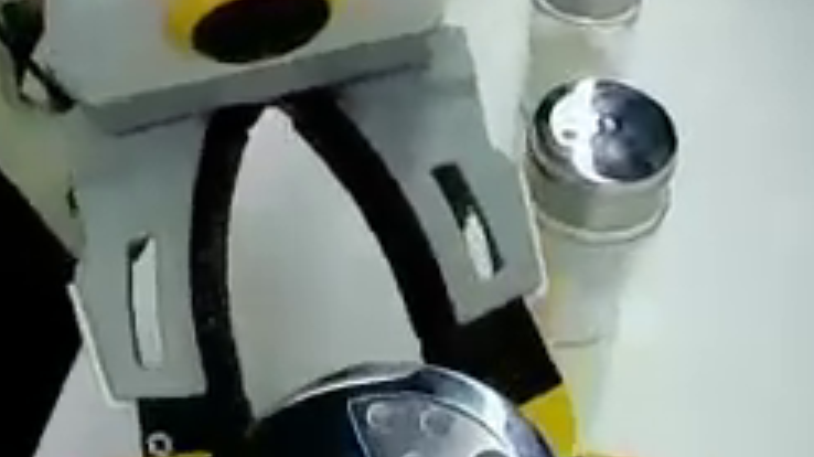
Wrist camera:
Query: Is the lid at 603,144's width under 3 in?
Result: yep
